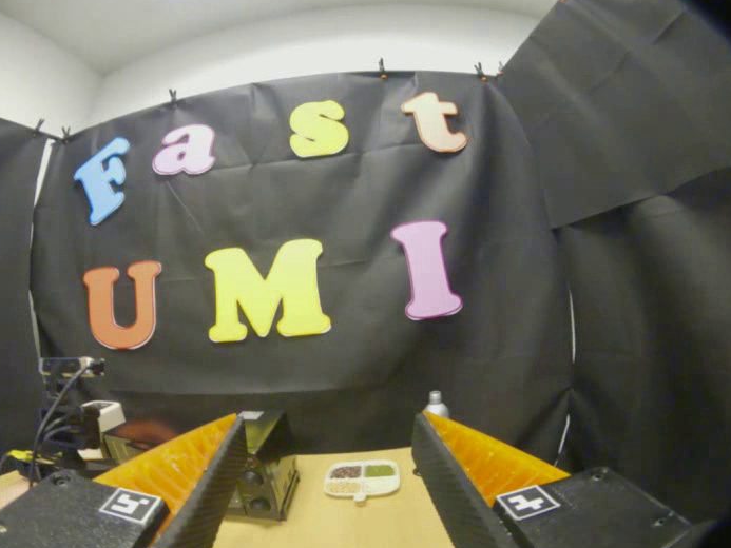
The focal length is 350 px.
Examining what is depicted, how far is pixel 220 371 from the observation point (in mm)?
851

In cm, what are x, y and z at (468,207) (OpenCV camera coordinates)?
(31.1, -22.5, 96.4)

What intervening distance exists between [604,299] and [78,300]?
64.85 inches

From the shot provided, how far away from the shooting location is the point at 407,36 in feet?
4.083

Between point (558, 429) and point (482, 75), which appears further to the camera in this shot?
point (482, 75)

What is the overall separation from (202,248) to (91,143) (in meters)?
0.783

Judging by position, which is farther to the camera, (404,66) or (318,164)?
(404,66)

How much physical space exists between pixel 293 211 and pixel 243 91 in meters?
0.605

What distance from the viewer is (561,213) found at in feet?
3.056

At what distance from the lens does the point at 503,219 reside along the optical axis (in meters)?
0.983

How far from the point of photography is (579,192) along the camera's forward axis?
833 mm

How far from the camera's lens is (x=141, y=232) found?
2.988 ft

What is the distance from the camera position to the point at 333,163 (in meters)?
0.992

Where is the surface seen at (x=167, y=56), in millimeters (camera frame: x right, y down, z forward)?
(-965, -1319, 1184)

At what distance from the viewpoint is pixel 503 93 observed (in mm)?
1071

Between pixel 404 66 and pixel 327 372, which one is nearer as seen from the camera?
pixel 327 372

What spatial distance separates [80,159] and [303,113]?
90.9cm

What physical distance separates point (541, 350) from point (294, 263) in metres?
0.788

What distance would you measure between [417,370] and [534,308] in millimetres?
410

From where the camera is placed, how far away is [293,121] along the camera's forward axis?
101.8 cm

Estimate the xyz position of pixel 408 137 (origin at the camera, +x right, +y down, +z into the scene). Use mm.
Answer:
(152, -502, 1022)
